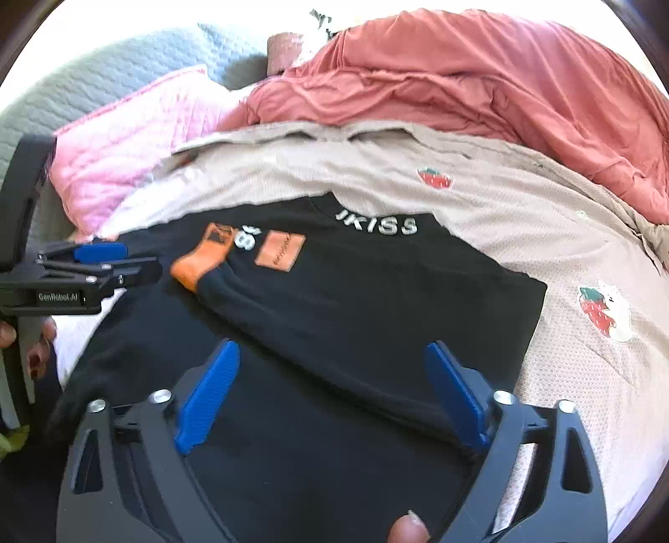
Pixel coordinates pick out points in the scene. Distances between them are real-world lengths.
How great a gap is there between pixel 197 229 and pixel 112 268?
20.9cm

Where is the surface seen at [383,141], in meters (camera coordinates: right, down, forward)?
(0.099, -0.256, 0.440)

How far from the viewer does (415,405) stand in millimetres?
148

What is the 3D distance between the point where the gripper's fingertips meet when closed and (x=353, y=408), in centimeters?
6.0

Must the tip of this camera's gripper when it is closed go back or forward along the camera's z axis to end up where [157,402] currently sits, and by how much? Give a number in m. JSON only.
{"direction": "back", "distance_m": 0.068}

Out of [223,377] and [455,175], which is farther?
[455,175]

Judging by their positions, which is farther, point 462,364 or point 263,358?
point 263,358

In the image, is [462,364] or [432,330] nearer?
[462,364]

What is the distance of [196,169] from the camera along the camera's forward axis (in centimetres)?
48.3

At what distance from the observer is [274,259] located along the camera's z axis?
0.254 metres

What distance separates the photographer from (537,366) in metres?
0.149

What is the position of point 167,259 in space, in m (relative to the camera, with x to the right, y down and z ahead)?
(-0.204, -0.019, 0.271)

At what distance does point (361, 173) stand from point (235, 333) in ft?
0.939

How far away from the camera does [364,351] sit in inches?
7.14

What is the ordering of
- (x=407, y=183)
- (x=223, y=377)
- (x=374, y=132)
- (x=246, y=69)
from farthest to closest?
1. (x=246, y=69)
2. (x=374, y=132)
3. (x=407, y=183)
4. (x=223, y=377)

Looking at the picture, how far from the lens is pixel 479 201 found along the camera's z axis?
0.292 meters

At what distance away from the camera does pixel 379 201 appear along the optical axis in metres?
0.313

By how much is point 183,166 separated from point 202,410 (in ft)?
2.117

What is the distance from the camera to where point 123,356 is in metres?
0.176

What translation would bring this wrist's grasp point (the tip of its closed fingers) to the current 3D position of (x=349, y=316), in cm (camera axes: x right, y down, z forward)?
(1.3, -0.3, 7.4)

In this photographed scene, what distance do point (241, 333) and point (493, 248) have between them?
0.267 metres

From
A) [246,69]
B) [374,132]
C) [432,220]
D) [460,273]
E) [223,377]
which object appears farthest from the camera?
[246,69]

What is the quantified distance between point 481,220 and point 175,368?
0.357 meters

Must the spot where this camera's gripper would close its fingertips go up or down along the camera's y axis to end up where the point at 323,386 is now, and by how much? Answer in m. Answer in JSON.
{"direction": "down", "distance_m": 0.041}

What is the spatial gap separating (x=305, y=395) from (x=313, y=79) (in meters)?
0.667

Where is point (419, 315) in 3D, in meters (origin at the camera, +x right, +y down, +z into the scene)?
(0.070, 0.033, 0.196)

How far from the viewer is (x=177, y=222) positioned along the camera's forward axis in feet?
1.123
